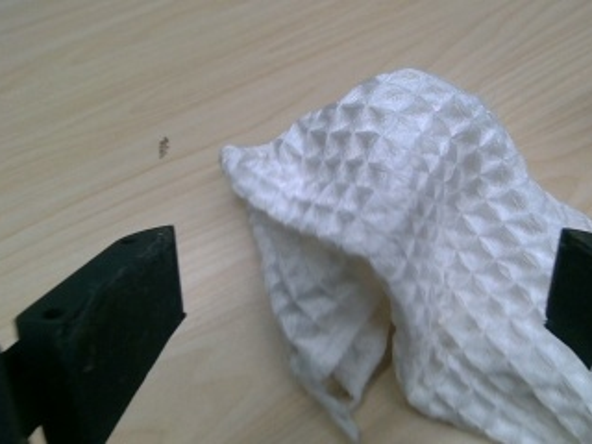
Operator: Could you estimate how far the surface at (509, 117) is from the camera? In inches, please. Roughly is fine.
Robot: 9 inches
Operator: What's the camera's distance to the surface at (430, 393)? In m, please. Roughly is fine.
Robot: 0.17 metres
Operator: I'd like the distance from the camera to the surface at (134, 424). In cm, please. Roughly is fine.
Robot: 18 centimetres
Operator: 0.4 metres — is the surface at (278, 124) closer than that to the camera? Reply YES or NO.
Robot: YES
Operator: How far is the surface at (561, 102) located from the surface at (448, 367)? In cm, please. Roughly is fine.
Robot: 18 centimetres
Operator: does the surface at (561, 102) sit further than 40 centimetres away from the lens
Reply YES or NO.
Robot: NO
